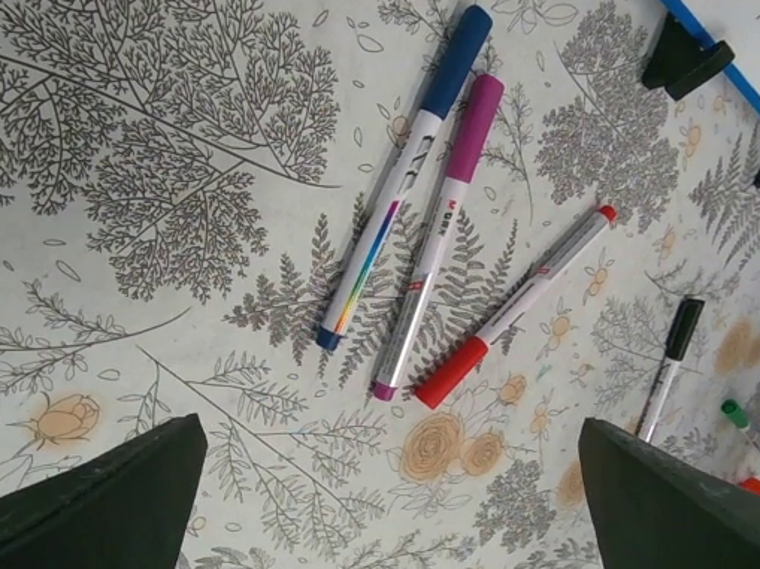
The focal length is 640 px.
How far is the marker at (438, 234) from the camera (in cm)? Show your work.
Real span: about 14.1 cm
Edge pixels: (383, 399), (492, 76)
Span in the image = sqrt((492 - 383)^2 + (399 - 76)^2) = 341 px
Distance from the camera = focal length * real span / span in the image = 640 * 14.1 / 341 = 26.5 cm
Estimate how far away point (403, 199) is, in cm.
25.0
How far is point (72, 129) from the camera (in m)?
0.186
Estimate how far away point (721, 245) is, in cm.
42.1
